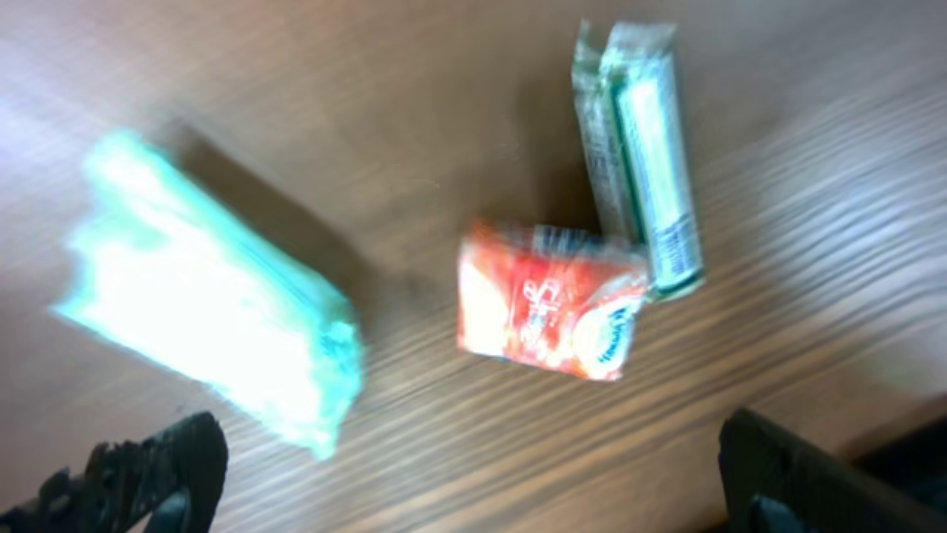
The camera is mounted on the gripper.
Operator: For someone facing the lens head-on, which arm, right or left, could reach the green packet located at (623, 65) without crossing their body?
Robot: left
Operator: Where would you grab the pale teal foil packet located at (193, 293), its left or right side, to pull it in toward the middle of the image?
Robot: right
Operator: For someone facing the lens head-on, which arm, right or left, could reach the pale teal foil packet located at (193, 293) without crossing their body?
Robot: right
